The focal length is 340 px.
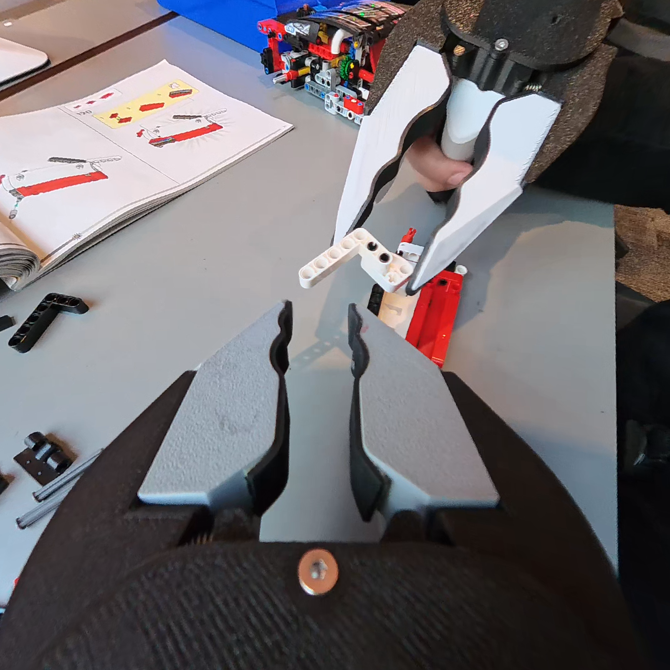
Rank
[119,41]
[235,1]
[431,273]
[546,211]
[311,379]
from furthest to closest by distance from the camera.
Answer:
[119,41], [235,1], [546,211], [311,379], [431,273]

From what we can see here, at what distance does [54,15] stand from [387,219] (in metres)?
0.583

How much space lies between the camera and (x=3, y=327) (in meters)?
0.192

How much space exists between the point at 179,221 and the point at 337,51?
0.726 feet

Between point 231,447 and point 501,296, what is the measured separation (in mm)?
216

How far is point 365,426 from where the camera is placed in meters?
0.078

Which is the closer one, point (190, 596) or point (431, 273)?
point (190, 596)

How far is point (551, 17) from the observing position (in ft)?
0.498

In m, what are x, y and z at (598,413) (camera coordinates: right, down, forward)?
(0.145, 0.044, 0.191)

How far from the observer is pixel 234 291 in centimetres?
22.0

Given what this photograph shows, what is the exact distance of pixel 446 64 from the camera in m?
0.158

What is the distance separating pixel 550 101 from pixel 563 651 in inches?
7.53

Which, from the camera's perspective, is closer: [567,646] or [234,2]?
[567,646]

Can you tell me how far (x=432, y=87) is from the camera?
158 millimetres

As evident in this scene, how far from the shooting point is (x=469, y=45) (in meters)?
0.158

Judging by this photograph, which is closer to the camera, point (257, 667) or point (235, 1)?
point (257, 667)

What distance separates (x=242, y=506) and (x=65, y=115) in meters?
0.419

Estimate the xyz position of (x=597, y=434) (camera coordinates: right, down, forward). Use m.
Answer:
(0.139, 0.053, 0.185)

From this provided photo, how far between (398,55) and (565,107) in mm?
79

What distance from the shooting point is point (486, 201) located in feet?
0.497

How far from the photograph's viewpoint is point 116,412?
0.173 metres

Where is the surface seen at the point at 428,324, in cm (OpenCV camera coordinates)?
(5.6, -0.7, 20.8)

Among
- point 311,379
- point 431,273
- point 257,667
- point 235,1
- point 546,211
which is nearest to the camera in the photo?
point 257,667
